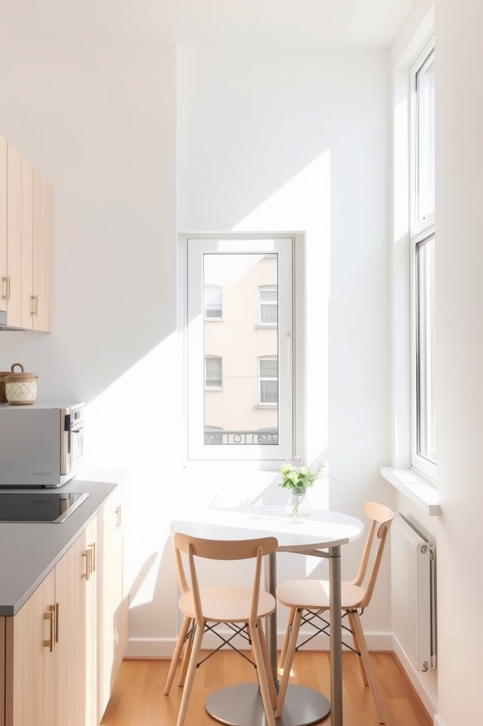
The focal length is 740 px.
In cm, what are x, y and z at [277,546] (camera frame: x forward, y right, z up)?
(281, 13, -68)

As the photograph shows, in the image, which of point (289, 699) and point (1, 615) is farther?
point (289, 699)

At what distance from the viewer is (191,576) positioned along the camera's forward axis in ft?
9.14

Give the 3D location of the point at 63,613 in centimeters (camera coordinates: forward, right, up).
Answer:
(219, -52, -73)

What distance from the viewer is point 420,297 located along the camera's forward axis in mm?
3625

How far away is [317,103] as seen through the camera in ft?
12.5

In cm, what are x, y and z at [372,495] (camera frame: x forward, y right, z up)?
(379, 66, -67)

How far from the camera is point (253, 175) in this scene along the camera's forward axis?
3782 millimetres

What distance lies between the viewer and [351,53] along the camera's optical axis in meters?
3.77

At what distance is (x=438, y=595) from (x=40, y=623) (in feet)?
5.25

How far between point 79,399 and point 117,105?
147cm

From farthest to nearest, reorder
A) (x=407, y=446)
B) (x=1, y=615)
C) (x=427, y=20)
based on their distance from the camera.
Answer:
(x=407, y=446), (x=427, y=20), (x=1, y=615)

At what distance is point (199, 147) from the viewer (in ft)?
12.4

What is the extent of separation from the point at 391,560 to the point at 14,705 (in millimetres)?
2338

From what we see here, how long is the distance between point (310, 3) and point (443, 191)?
3.82 ft

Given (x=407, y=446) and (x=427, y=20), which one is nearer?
(x=427, y=20)

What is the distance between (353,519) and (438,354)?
0.89 m

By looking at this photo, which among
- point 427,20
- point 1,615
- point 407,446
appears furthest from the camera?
point 407,446

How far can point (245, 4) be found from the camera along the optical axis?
323 cm

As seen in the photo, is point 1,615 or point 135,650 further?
point 135,650

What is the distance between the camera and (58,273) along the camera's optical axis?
365cm

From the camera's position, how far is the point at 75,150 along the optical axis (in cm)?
364

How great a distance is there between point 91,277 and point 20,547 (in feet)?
5.89
